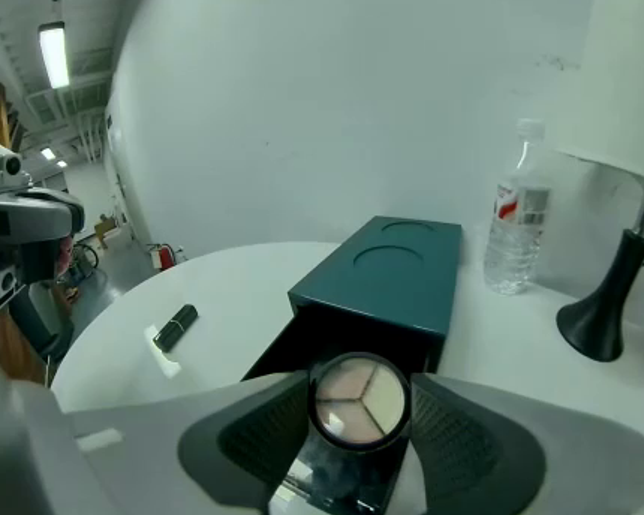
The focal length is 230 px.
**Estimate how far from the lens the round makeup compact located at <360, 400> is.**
Relative to the camera, the round makeup compact located at <360, 400> sits at a depth of 4.1 inches.

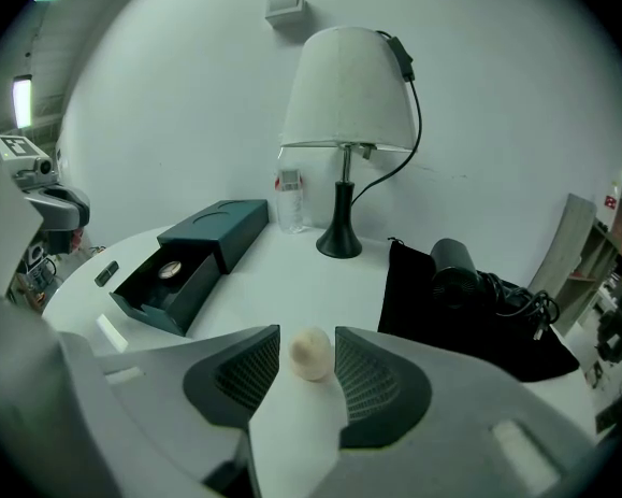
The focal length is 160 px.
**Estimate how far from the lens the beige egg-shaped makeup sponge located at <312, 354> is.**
Relative to the camera, the beige egg-shaped makeup sponge located at <312, 354> sits at a depth of 4.4 inches.

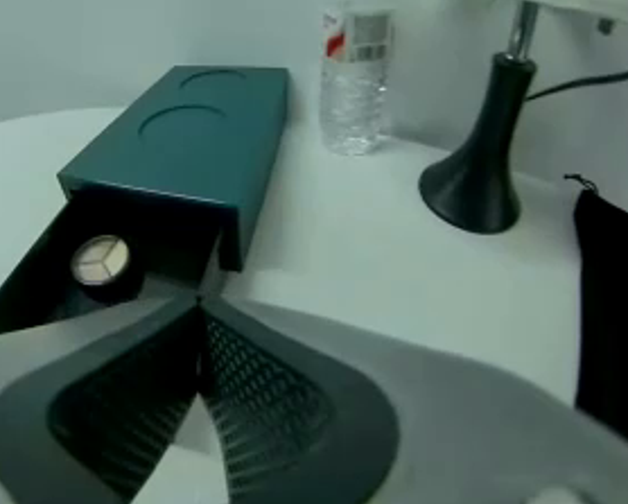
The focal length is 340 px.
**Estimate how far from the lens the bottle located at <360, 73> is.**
Relative to the camera, the bottle located at <360, 73> sits at a depth of 11.5 inches.

